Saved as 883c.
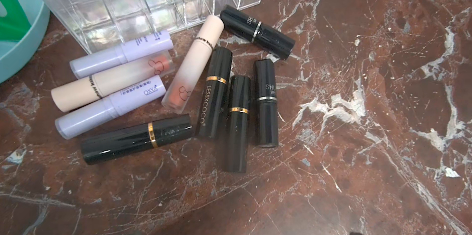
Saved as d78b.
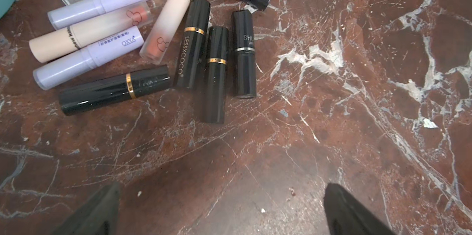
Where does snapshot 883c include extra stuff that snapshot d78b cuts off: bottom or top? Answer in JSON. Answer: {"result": "top"}
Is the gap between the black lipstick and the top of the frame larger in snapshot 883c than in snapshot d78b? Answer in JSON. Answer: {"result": "yes"}
